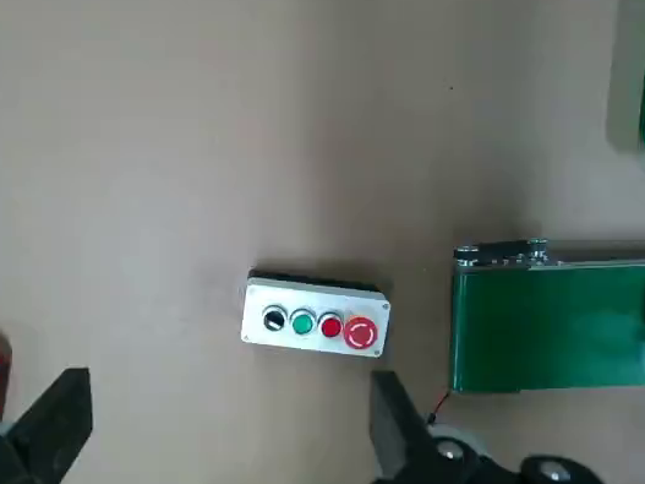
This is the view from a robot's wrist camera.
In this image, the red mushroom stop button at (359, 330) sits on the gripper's right.
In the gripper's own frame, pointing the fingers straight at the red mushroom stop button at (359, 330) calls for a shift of 0.116 m right and 0.119 m down.
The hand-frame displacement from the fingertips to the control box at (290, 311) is 0.038 m right, 0.102 m down and 0.389 m forward.
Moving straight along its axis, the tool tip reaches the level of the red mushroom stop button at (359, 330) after 0.375 m.
